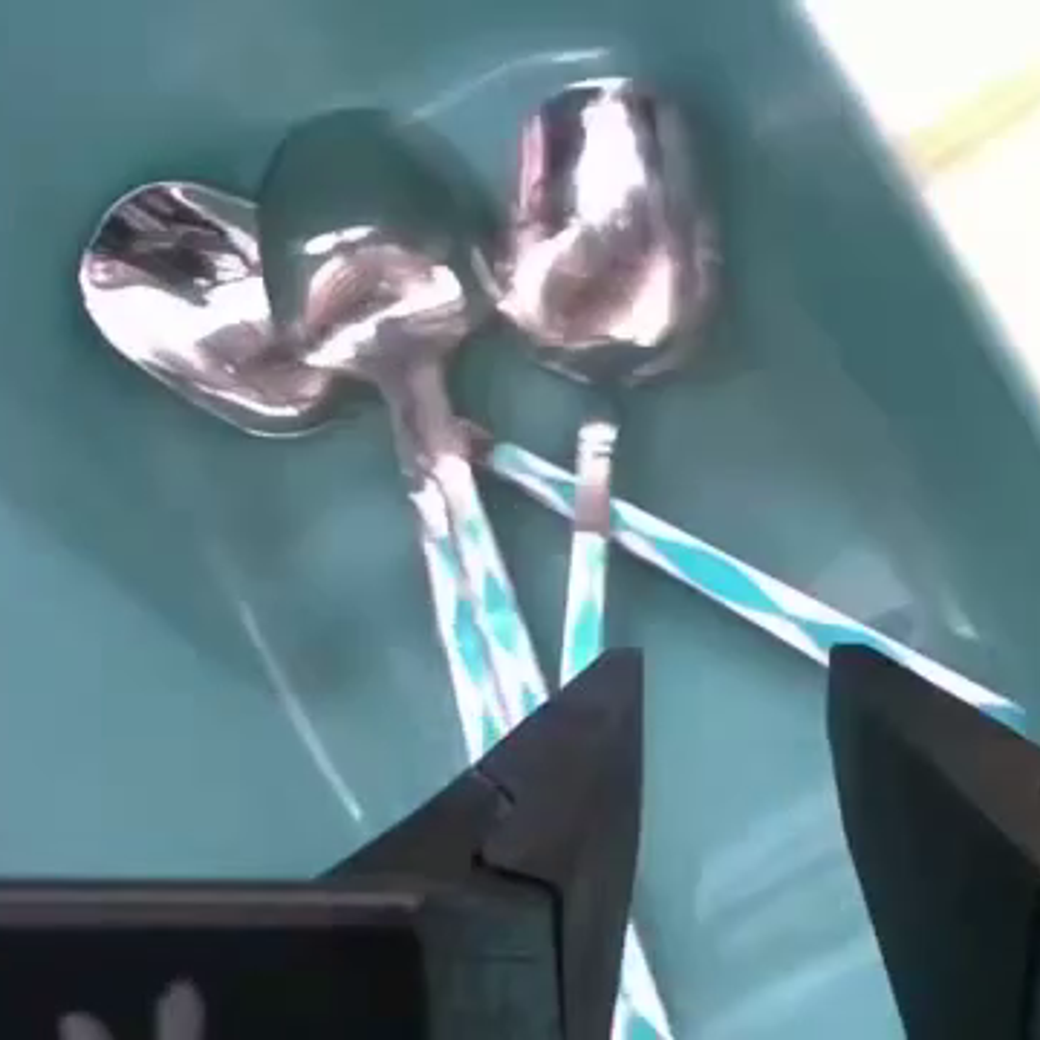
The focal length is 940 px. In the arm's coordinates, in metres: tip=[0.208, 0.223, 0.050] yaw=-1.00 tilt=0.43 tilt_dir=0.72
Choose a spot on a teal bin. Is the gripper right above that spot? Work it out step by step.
Teal bin: pixel (114, 553)
Where the gripper would land: (742, 662)
Gap right in the image: about -0.106 m
Gap up in the image: about 0.018 m
Image right, in the arm's axes = (cos(yaw), sin(yaw)) = (cos(-1.00), sin(-1.00)) = (0.540, -0.841)
Image up, in the arm's axes = (-sin(yaw), cos(yaw)) = (0.841, 0.540)
Move = gap right * image right + gap up * image up = -0.106 * (0.540, -0.841) + 0.018 * (0.841, 0.540) = (-0.042, 0.099) m
New position = tip + move = (0.208, 0.223) + (-0.042, 0.099) = (0.166, 0.322) m
Length of the move = sqrt((-0.042)^2 + 0.099^2) = 0.108 m
Lined up (within 0.02 m)? 0.108 >= 0.02, so no
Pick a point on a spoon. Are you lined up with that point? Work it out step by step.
Spoon: pixel (602, 258)
Where the gripper would land: (742, 662)
Gap right in the image: about -0.022 m
Gap up in the image: about 0.064 m
Image right, in the arm's axes = (cos(yaw), sin(yaw)) = (cos(-1.00), sin(-1.00)) = (0.540, -0.841)
Image up, in the arm's axes = (-sin(yaw), cos(yaw)) = (0.841, 0.540)
Move = gap right * image right + gap up * image up = -0.022 * (0.540, -0.841) + 0.064 * (0.841, 0.540) = (0.042, 0.053) m
New position = tip + move = (0.208, 0.223) + (0.042, 0.053) = (0.250, 0.276) m
Length of the move = sqrt(0.042^2 + 0.053^2) = 0.068 m
Lined up (within 0.02 m)? 0.068 >= 0.02, so no
